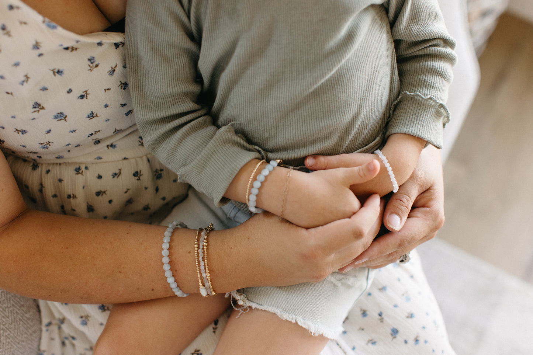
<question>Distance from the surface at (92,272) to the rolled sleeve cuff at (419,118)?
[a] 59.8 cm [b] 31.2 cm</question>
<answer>[b] 31.2 cm</answer>
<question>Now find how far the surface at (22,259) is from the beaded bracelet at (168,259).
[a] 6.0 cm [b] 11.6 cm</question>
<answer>[b] 11.6 cm</answer>
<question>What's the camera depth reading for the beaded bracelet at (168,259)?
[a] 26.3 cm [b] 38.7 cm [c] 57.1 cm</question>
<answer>[b] 38.7 cm</answer>
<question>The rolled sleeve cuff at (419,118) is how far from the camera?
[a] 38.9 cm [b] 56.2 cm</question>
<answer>[a] 38.9 cm</answer>
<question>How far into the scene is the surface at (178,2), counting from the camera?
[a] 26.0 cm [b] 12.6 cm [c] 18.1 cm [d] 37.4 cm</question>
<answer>[d] 37.4 cm</answer>
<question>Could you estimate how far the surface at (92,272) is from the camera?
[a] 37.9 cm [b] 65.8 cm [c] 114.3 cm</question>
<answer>[a] 37.9 cm</answer>
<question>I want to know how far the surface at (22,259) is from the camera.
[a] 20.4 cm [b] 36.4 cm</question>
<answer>[b] 36.4 cm</answer>
